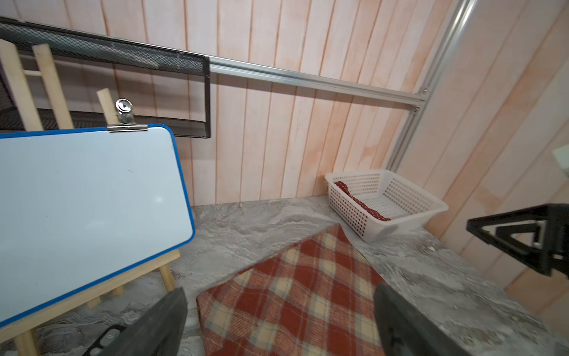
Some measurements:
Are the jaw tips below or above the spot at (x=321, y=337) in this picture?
above
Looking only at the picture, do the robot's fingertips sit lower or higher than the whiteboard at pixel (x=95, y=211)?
lower
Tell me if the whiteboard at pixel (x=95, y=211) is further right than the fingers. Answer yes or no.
no
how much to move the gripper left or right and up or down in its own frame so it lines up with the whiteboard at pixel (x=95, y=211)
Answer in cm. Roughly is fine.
27 cm to the left, 8 cm down
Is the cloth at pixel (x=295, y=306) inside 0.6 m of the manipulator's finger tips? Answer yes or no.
yes
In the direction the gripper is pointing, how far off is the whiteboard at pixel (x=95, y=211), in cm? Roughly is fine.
18 cm
